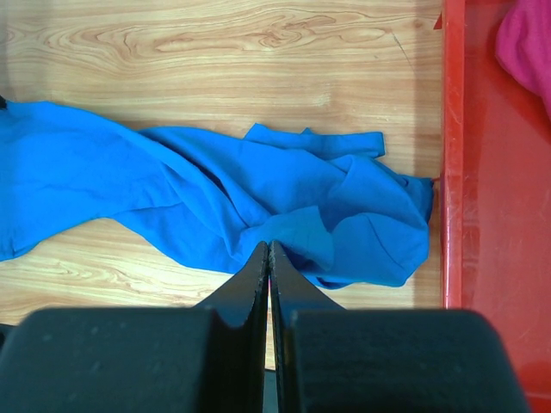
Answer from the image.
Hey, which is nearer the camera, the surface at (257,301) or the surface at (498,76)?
surface at (257,301)

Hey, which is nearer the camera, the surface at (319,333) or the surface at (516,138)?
surface at (319,333)

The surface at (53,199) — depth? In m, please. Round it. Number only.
0.40

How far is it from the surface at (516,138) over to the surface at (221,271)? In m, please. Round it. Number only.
0.31

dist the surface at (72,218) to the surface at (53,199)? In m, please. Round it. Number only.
0.03

